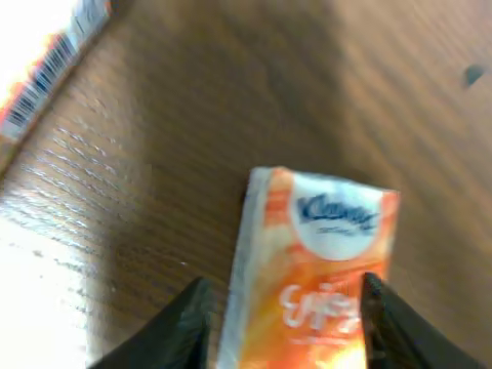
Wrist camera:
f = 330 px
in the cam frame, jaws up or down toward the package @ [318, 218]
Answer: The gripper should go up.
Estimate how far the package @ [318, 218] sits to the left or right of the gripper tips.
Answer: Roughly 1.2 cm to the right for the package @ [318, 218].
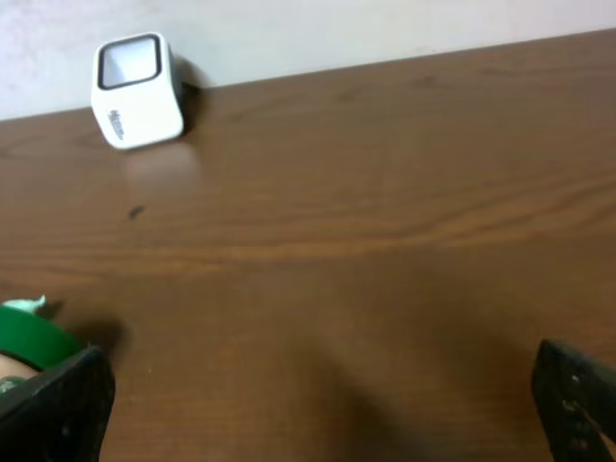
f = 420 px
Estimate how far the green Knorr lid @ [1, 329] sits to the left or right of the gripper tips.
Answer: Roughly 16.0 cm to the left for the green Knorr lid @ [1, 329].
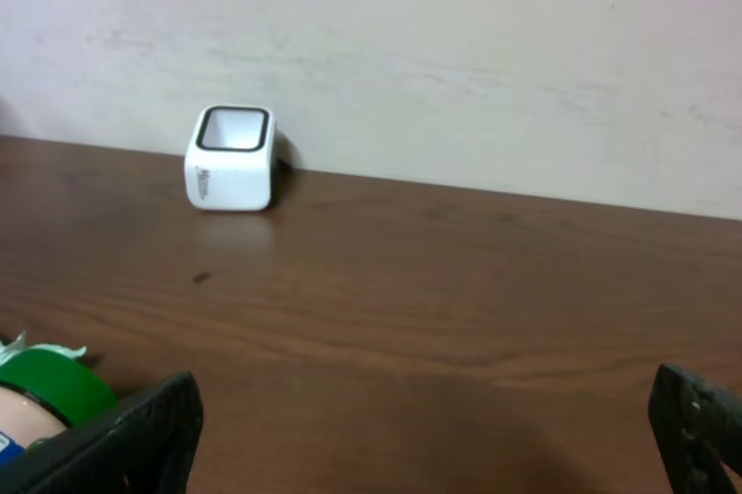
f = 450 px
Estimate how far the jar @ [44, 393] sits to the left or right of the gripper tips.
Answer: Roughly 17.5 cm to the left for the jar @ [44, 393].
